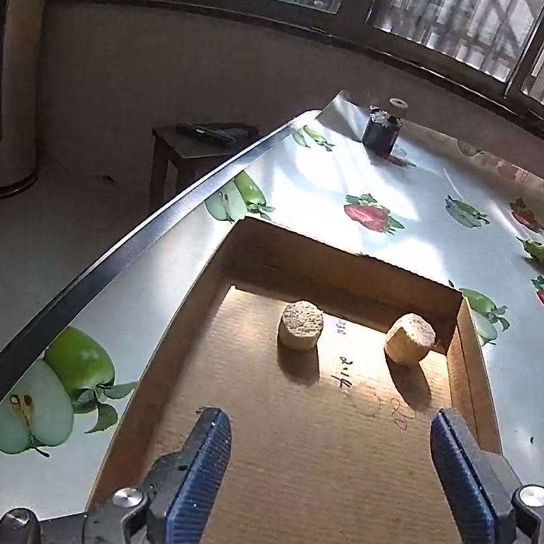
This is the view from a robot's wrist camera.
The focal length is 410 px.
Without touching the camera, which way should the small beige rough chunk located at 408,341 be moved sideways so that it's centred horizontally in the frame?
left

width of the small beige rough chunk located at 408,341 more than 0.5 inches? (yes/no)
Yes.

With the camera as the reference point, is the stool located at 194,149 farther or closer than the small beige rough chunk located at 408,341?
farther

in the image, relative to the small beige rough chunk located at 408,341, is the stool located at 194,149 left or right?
left

